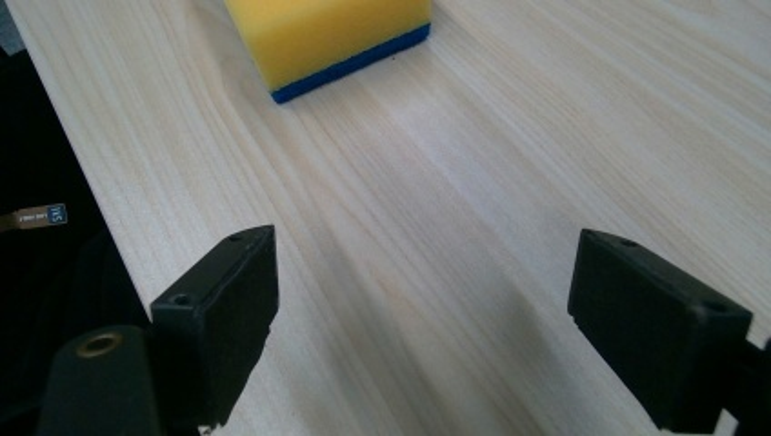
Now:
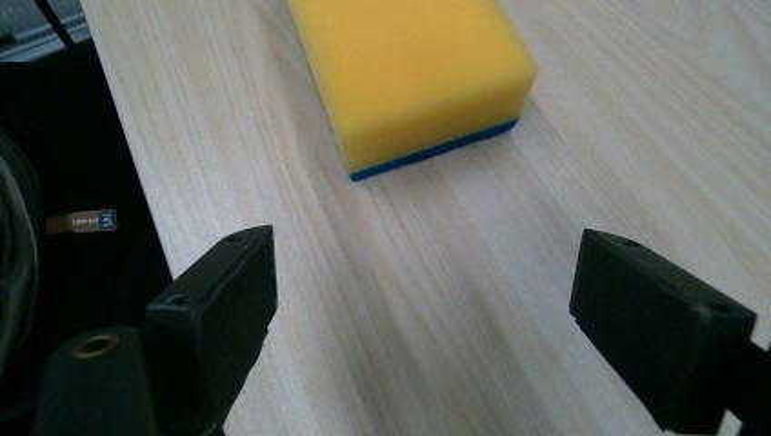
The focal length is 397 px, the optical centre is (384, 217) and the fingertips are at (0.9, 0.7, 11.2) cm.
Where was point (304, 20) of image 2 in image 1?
out of view
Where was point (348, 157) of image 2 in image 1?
[263, 70]
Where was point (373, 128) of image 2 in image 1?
[278, 28]
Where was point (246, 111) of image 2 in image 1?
[169, 59]
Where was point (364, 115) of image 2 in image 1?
[267, 16]
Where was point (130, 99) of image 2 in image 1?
[52, 63]
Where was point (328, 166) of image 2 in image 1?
[253, 95]
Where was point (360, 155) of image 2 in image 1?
[275, 66]
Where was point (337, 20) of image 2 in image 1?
out of view
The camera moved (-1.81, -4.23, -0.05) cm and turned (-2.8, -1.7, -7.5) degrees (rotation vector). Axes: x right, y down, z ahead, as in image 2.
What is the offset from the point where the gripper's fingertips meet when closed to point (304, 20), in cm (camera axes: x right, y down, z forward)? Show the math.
In image 1: out of view, so can't triangulate
Estimated depth ≈ 13.7 cm
Right of the camera = (x − centre x) × depth / focal length = (304 − 384) × 13.7 / 397 = -2.8 cm
Down from the camera = (y − centre y) × depth / focal length = (20 − 217) × 13.7 / 397 = -6.8 cm
From the fingertips = (right, down, depth) − fingertips = (-2.8, -6.8, 13.7) − (0.9, 0.7, 11.2) = (-3.7, -7.5, 2.5) cm
Would the fingertips close on that exact spot? no
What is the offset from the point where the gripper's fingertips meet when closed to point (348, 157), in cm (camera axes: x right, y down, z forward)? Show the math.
In image 1: (263, 70)
Lens distortion: small
Corrected for the turn = (263, 70) rotated by (2.8, 1.7, 7.5) degrees = (295, 35)
Disparity in y = 35 − 157 = -122 px
Pixels from centre = 35 − 217 = -182 px
Depth = (focal length × move down − pixels from centre × move ahead) / disparity = (397 × (-4.23) − (-182) × (-0.05)) / (-122) = (-1679.31 − 9.1) / (-122) = -1688.41 / (-122) = 13.8 cm
Right of the camera = (x − centre x) × depth / focal length = (348 − 384) × 13.8 / 397 = -1.3 cm
Down from the camera = (y − centre y) × depth / focal length = (157 − 217) × 13.8 / 397 = -2.1 cm
From the fingertips = (right, down, depth) − fingertips = (-1.3, -2.1, 13.8) − (0.9, 0.7, 11.2) = (-2.2, -2.8, 2.6) cm
Would the fingertips close on that exact spot? no
